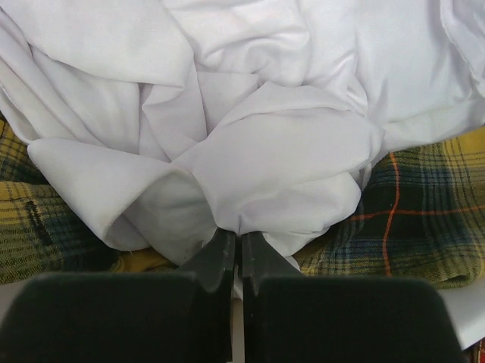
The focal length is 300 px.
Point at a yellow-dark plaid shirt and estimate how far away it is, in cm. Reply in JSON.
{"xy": [409, 219], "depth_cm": 15.8}
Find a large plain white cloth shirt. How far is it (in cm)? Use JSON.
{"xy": [265, 151], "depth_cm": 12.7}
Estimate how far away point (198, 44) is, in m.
0.132
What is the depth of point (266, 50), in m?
0.137
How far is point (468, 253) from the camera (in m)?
0.135
